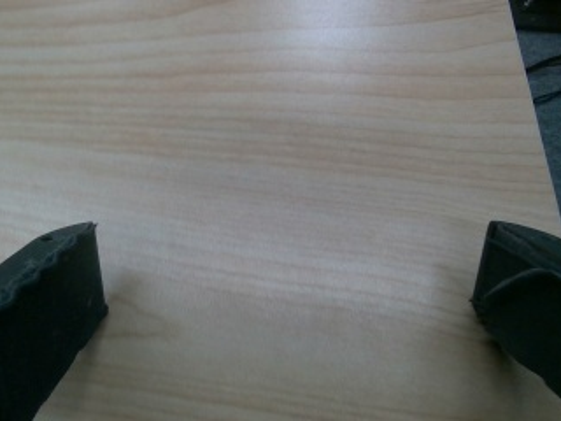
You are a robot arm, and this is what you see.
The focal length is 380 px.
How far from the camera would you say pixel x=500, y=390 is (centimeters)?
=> 9.1 cm or so.
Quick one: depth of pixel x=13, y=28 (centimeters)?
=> I'd say 13.7 cm.
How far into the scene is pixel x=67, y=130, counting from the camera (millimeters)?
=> Roughly 117 mm.
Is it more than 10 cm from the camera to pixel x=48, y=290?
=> No
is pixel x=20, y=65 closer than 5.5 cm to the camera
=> No
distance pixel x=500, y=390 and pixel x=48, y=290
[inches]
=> Approximately 3.9 in.
